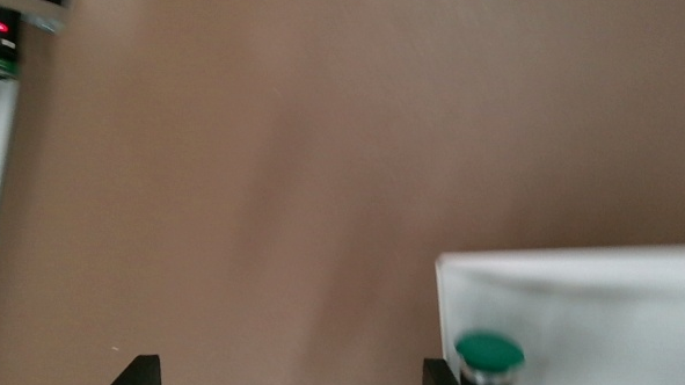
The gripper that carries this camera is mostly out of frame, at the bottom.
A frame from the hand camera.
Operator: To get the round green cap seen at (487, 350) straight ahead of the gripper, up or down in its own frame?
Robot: down
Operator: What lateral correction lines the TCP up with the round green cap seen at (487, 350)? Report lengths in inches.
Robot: 4.6 in to the right
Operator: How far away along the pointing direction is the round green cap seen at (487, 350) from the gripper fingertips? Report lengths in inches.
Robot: 4.8 in
